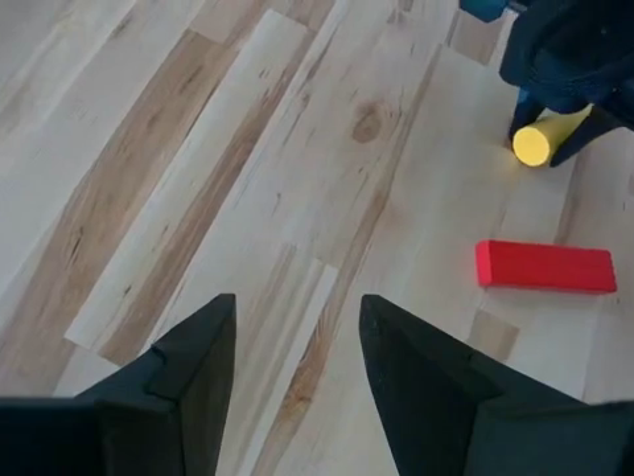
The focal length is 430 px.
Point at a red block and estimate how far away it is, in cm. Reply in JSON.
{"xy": [517, 265], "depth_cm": 28.0}
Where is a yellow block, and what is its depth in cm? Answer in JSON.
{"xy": [540, 138], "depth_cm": 29.1}
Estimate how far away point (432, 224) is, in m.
0.297
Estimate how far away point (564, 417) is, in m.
0.046
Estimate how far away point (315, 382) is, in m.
0.259
